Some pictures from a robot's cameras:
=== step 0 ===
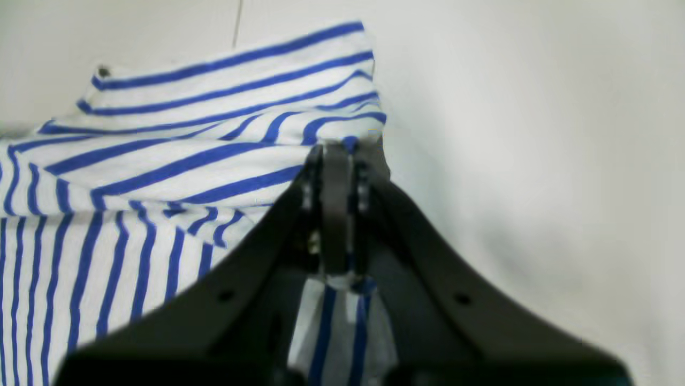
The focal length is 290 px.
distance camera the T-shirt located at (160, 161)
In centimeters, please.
17.2 cm
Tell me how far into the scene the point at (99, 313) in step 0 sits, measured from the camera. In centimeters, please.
17.0 cm
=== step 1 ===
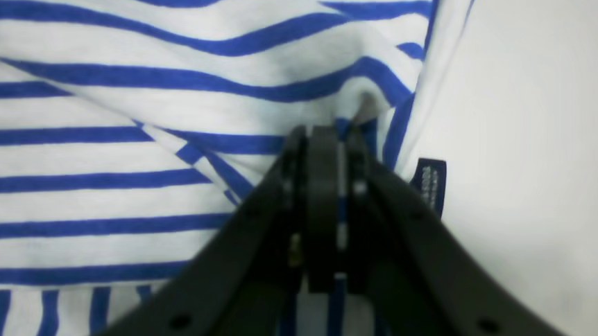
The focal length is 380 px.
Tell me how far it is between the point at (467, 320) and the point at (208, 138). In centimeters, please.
12.1 cm
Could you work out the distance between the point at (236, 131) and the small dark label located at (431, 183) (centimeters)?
8.0 cm
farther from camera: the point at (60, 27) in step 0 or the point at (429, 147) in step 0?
the point at (60, 27) in step 0
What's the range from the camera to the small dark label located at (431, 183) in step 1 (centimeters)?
14.8 cm
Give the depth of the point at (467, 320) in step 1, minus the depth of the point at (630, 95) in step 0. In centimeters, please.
-10.4 cm
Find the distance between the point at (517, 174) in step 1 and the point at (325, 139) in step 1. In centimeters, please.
9.1 cm
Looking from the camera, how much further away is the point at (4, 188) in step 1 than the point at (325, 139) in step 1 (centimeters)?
5.6 cm
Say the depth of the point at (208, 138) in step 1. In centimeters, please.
15.3 cm
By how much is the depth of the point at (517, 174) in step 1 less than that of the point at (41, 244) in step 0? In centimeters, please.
3.6 cm
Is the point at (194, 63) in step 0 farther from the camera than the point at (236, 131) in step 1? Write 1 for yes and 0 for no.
1
